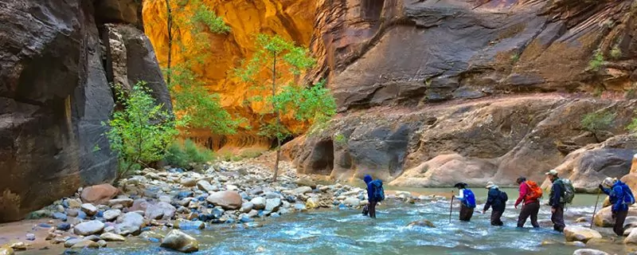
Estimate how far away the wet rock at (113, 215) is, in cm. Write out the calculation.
Edge pixels: (102, 217), (121, 210)
Real span ≈ 39.0 cm
Apparent span = √((121 − 102)² + (217 − 210)²) = 20 px
Focal length ≈ 440 px
Distance = focal length × real span / apparent span = 440 × 39.0 / 20 = 858.0 cm
